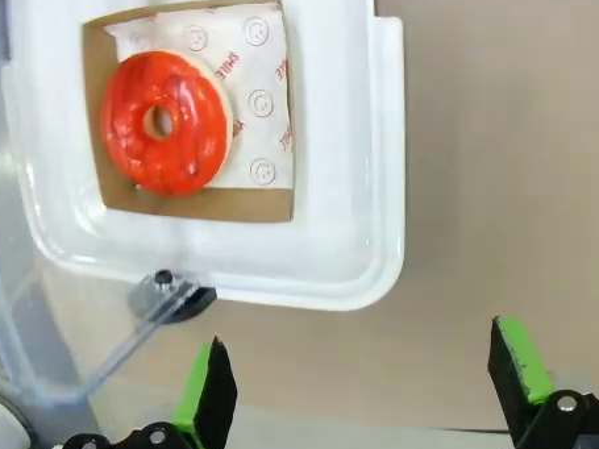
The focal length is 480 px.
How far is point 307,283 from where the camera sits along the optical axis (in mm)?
312

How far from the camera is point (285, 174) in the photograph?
0.972 ft

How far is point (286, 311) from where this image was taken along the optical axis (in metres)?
0.351

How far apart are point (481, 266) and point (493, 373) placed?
0.180 m

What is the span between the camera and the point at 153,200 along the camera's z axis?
1.008ft

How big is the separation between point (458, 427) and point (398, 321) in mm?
118

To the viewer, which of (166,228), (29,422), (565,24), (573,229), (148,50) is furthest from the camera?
(29,422)

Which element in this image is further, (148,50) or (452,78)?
(148,50)

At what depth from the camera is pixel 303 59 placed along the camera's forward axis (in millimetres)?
269

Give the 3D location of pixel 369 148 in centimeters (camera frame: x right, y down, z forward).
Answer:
(4.1, -4.4, 27.4)

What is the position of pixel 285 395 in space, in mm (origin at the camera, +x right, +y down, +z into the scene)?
(-13, 144, 385)

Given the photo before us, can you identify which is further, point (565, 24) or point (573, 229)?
point (573, 229)

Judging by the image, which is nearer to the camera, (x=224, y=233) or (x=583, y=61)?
(x=583, y=61)

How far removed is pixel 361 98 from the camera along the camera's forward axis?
0.265m

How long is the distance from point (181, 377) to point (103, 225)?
0.497 feet

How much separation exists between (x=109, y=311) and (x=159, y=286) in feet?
0.426

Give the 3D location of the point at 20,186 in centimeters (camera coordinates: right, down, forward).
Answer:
(-23.5, -2.9, 35.4)

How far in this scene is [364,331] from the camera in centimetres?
33.8

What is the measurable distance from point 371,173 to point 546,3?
0.476 ft

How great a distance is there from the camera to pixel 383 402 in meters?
0.361

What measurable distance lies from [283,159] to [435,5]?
13.0 centimetres

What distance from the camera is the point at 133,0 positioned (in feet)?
0.939

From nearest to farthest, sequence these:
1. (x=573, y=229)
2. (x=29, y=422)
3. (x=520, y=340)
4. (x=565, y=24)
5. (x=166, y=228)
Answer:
(x=520, y=340) < (x=565, y=24) < (x=573, y=229) < (x=166, y=228) < (x=29, y=422)
